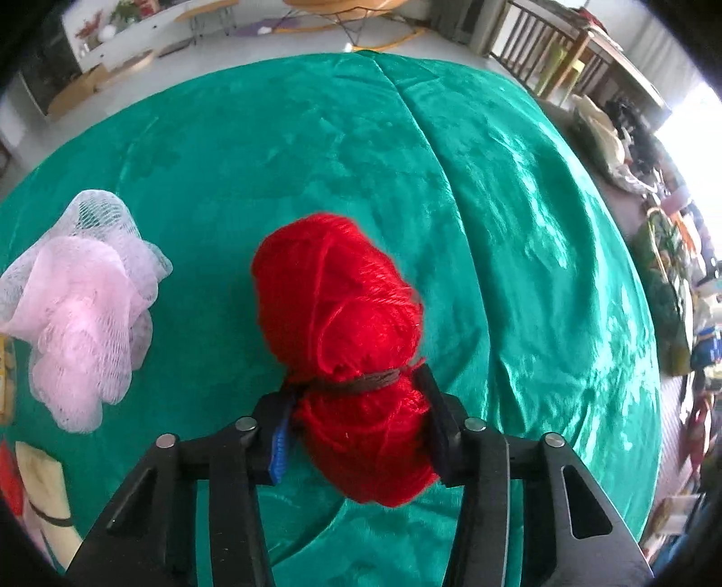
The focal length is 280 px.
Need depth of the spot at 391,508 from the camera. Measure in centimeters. ~10.7 cm
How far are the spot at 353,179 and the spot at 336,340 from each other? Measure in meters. ~0.115 m
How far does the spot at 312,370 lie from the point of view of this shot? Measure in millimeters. ~82 mm
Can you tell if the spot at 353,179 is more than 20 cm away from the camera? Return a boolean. false
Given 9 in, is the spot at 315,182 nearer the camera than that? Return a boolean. true
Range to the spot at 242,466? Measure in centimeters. ~5.4 cm
